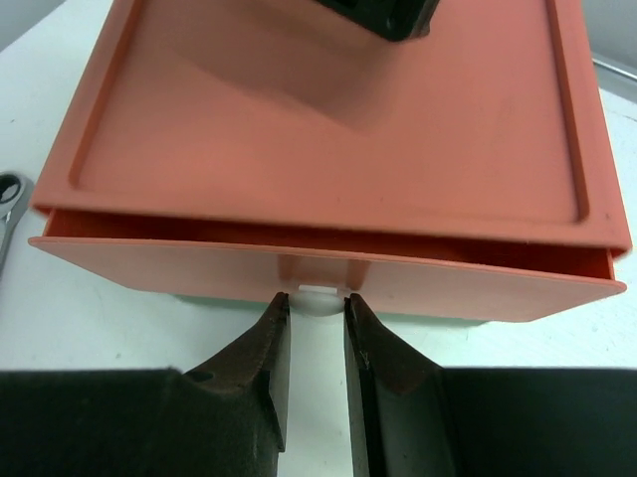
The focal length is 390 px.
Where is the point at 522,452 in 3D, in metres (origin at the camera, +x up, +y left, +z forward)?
(-0.016, -0.015, 0.030)

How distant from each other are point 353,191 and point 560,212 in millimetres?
64

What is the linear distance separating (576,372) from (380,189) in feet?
0.310

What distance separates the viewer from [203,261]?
13.0cm

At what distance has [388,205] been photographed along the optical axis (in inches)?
4.82

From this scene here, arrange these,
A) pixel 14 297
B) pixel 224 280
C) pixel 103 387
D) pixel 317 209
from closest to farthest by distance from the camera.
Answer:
pixel 103 387 < pixel 317 209 < pixel 224 280 < pixel 14 297

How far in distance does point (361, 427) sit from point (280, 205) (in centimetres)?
6.7

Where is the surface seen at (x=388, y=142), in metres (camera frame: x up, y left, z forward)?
(0.033, -0.022, 0.131)

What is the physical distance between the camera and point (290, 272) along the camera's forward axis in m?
0.135

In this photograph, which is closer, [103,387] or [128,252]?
[103,387]

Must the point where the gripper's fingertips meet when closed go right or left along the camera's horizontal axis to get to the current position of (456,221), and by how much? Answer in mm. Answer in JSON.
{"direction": "right", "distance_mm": 43}

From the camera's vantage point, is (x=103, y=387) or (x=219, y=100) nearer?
(x=103, y=387)

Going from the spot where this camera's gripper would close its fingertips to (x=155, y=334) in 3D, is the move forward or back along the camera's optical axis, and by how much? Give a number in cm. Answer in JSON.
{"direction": "forward", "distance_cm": 10.6}

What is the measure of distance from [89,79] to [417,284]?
13.6 centimetres

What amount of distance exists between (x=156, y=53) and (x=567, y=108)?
0.486 feet

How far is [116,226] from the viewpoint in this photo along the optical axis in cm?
14.8

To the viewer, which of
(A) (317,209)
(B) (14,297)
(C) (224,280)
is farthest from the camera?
(B) (14,297)

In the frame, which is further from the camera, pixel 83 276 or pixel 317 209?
pixel 83 276

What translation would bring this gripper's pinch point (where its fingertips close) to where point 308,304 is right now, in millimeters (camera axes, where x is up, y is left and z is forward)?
(-2, 4, 9)

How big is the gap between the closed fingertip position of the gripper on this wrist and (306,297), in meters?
0.008

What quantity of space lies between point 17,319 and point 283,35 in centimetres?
25.8

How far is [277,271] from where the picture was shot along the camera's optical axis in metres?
0.135

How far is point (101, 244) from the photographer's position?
0.121 metres

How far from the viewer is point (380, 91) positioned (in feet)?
0.453

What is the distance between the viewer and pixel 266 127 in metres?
0.134

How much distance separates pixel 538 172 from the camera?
0.124 metres

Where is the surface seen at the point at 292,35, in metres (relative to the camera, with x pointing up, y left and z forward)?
(0.079, 0.012, 0.148)
